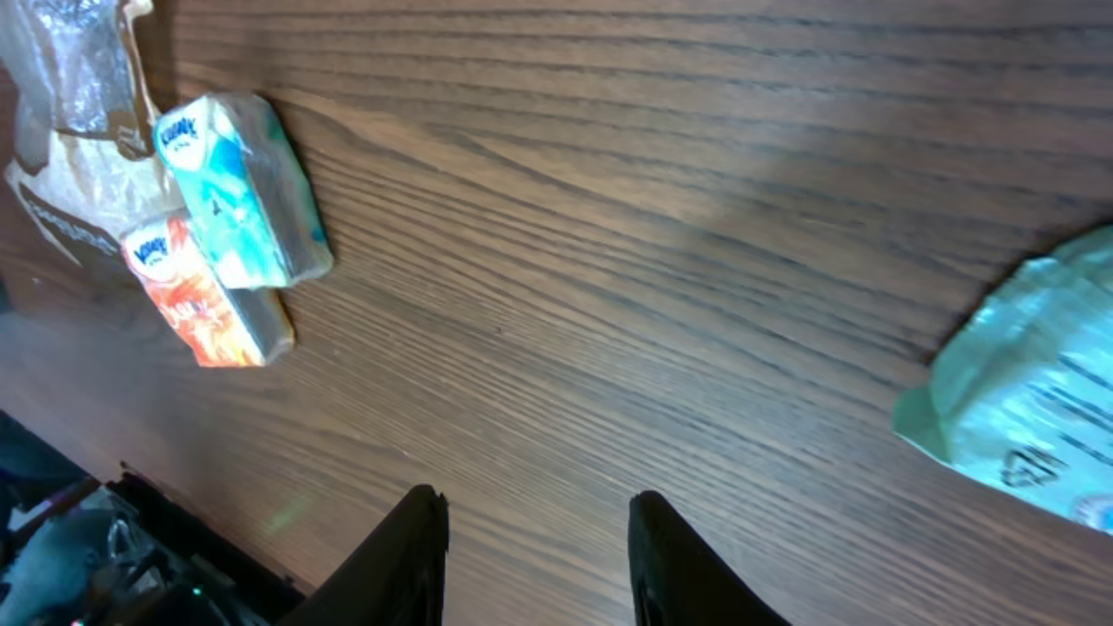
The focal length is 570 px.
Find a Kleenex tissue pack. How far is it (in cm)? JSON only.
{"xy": [221, 145], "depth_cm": 20.2}
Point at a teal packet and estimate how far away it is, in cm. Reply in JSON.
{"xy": [1006, 418], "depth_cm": 12.0}
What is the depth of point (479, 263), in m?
0.205
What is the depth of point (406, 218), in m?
0.213
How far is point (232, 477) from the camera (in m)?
0.390
